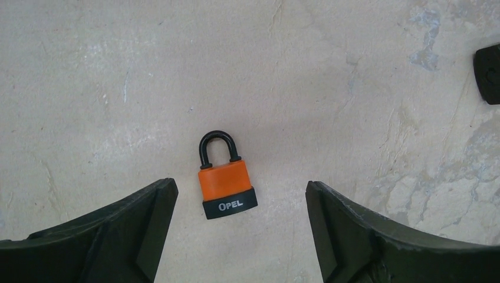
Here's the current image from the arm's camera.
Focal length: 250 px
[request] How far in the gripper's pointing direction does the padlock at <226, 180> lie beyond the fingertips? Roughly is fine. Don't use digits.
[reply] Four centimetres.
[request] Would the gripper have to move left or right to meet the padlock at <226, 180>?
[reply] Left.
